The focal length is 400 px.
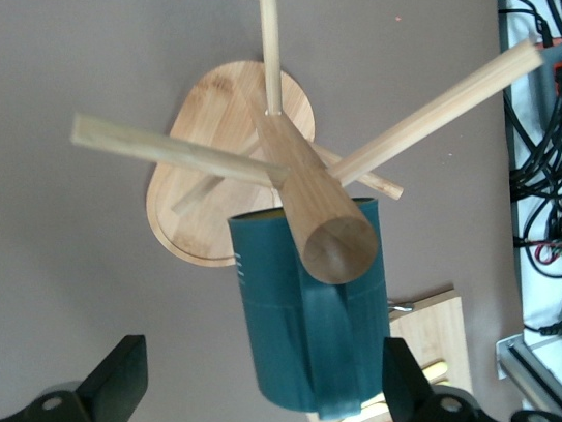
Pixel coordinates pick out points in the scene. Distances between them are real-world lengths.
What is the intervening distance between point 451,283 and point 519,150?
182mm

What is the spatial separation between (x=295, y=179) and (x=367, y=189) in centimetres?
29.9

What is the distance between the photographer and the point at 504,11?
0.390 m

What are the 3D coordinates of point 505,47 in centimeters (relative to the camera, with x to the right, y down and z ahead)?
(23.2, -17.0, 40.5)

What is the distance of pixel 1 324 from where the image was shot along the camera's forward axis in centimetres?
44.2

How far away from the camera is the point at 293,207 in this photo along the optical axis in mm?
138

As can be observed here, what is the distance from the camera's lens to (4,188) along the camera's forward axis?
1.260 ft

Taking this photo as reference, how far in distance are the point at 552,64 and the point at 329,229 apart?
40.4 centimetres

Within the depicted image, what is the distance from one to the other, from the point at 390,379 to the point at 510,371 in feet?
1.725

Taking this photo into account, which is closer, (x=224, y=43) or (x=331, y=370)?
(x=331, y=370)

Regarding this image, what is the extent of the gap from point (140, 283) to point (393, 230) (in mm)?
294

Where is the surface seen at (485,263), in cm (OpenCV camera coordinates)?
(26.2, 6.7, 50.5)

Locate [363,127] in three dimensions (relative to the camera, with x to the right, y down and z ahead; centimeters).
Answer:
(8.5, -8.6, 41.0)

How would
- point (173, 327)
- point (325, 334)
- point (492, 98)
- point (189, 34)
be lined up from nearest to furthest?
1. point (325, 334)
2. point (189, 34)
3. point (492, 98)
4. point (173, 327)

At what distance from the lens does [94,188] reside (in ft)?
1.301

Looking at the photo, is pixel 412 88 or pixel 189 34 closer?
pixel 189 34

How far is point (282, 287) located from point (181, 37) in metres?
0.276

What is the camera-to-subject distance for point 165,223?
41.5 cm

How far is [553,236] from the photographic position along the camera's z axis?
0.504 meters

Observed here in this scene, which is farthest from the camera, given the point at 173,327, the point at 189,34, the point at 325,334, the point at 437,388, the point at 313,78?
the point at 173,327

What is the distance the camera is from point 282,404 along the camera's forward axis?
0.187 metres

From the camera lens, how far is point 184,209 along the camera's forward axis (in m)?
0.401

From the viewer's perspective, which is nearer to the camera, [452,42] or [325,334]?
[325,334]
